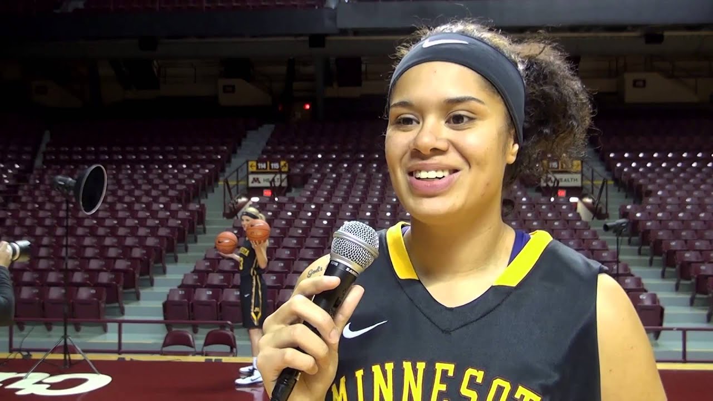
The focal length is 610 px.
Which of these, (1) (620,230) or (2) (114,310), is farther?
(2) (114,310)

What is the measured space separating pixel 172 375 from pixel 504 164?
5.17m

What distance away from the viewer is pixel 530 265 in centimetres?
122

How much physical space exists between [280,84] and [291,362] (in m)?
20.0

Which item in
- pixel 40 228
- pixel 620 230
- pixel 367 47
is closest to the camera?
pixel 620 230

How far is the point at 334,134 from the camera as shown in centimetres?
1548

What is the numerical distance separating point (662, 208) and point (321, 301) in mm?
10195

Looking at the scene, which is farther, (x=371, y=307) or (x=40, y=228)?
(x=40, y=228)

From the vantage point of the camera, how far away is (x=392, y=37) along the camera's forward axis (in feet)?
49.7

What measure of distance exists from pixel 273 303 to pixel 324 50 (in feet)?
31.2

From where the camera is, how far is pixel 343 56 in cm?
1573

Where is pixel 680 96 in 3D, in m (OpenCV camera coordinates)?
(9.91, -3.18, 18.52)

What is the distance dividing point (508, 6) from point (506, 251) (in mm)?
12332

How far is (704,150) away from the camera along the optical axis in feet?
42.9

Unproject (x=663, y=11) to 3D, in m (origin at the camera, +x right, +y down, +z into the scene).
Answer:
(6.33, -3.90, 12.49)

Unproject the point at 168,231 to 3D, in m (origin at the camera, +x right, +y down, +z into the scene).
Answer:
(-2.99, 0.49, 9.61)

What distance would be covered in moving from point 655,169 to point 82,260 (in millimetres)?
10506

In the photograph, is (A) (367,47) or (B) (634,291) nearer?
(B) (634,291)

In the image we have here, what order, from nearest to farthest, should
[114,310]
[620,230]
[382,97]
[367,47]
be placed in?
[620,230], [114,310], [367,47], [382,97]

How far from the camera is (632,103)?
61.2 feet

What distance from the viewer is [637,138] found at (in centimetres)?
1408

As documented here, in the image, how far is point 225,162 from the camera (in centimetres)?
1417

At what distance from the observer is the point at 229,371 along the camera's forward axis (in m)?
5.76
